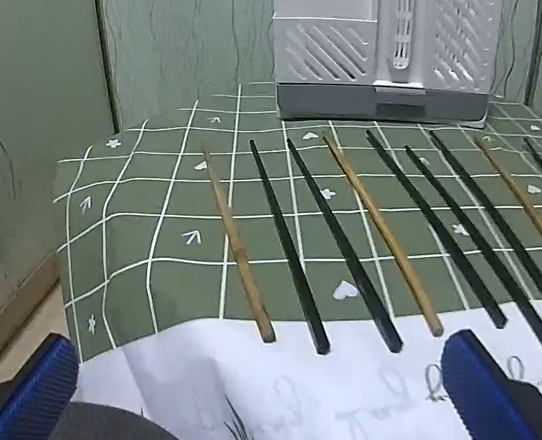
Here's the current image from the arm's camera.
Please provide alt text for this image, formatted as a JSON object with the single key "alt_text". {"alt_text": "Slender sticks in dark and light brown tones arranged side by side on a cloth-covered surface in front of a slotted plastic container"}
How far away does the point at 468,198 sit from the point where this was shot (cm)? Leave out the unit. 33.4
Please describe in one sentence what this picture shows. Several dark and light brown sticks resembling chopsticks are laid out in a row on a patterned cloth, with a slotted plastic container standing behind them.
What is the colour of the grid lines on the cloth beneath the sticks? White
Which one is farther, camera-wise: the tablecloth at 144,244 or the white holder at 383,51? white holder
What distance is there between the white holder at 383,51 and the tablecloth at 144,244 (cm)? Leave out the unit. 30.7
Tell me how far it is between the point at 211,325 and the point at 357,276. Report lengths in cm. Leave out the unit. 9.5
